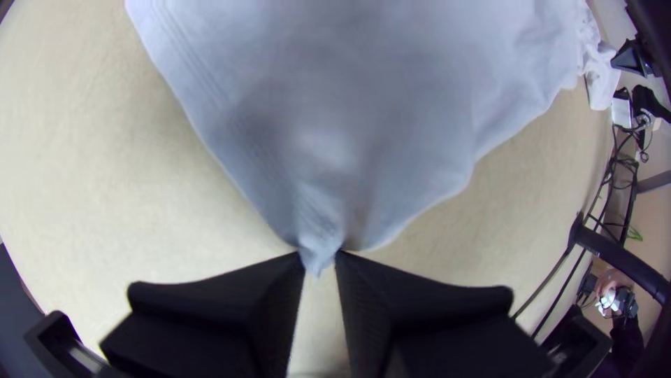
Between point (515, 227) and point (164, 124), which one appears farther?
point (515, 227)

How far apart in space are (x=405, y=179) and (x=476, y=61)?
0.088 meters

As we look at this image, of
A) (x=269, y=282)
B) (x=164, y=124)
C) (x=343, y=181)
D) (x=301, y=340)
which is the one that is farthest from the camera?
(x=301, y=340)

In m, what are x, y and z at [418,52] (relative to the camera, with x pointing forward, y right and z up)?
(0.104, 0.051, 0.073)

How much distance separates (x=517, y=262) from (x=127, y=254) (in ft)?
0.997

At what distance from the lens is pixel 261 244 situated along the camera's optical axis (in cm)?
11.4

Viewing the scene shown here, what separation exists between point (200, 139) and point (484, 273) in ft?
0.704

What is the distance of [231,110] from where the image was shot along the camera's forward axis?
9.8cm

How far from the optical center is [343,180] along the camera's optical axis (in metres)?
0.118

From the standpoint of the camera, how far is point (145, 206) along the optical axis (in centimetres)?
9.8

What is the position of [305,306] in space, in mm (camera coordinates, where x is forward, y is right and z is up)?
(130, -8, -67)

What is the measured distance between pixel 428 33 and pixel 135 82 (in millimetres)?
150

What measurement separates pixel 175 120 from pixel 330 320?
14.0 cm

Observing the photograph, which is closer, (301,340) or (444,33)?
(444,33)

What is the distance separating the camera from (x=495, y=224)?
0.463 ft

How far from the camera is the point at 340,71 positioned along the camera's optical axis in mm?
102

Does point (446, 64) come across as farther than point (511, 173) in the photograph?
No

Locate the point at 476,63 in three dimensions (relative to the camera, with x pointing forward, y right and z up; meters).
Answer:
(0.107, 0.093, 0.077)

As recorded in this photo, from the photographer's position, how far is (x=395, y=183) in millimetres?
122

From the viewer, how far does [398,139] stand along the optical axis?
0.117 metres

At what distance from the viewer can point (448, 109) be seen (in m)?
0.114

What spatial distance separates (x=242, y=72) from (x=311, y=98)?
34 millimetres

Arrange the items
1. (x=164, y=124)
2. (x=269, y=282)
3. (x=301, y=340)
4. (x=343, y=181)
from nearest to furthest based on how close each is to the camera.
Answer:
(x=269, y=282), (x=164, y=124), (x=343, y=181), (x=301, y=340)
